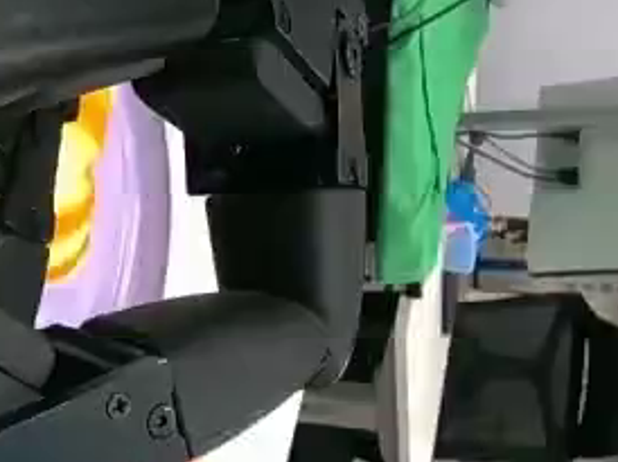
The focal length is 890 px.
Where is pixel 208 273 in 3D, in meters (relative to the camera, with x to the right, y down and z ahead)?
(-0.071, 0.031, 0.624)

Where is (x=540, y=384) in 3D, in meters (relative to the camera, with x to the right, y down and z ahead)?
(0.560, 0.378, 2.210)

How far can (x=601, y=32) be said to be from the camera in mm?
2303

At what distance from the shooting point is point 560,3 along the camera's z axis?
2.28 m

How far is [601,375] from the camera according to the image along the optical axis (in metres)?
2.17

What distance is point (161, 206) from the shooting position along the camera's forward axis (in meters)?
0.46

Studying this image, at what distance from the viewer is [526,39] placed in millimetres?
2354

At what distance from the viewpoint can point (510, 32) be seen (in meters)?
2.35

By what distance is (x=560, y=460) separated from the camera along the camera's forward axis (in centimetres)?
224.3

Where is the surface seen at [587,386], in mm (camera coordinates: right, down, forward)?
(668, 379, 2192)

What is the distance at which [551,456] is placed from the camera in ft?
7.36

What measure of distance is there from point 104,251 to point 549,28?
2081 millimetres

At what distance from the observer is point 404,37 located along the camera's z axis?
928 mm

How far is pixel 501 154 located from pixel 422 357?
45.2 centimetres
